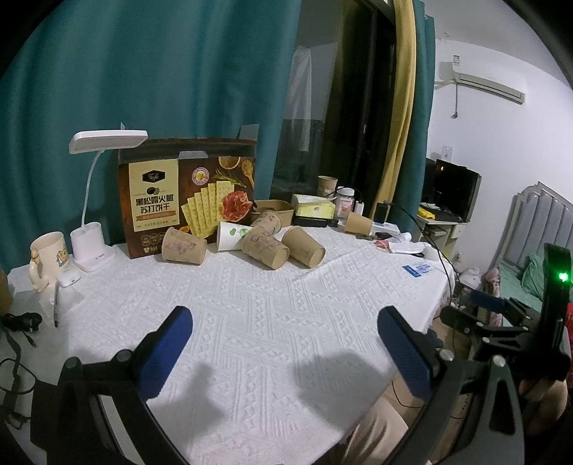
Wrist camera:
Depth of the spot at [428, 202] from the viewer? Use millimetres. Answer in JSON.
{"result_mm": 1566}
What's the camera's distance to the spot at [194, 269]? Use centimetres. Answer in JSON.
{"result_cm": 42.4}
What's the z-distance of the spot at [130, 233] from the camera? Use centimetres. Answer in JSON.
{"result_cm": 39.7}
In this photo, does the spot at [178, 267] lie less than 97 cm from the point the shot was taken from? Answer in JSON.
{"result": true}
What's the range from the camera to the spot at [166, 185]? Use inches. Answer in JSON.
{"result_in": 16.1}
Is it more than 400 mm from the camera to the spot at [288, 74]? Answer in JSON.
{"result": true}
